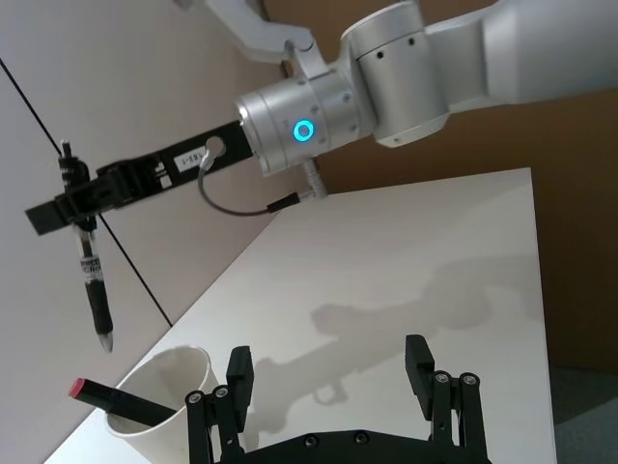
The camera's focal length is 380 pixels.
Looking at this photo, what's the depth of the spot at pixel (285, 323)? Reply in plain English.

49.9 cm or so.

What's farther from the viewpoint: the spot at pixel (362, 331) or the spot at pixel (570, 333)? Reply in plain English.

That would be the spot at pixel (570, 333).

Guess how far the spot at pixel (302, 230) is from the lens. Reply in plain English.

It's 72.5 cm away.

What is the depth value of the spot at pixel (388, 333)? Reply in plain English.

It's roughly 42.8 cm from the lens.

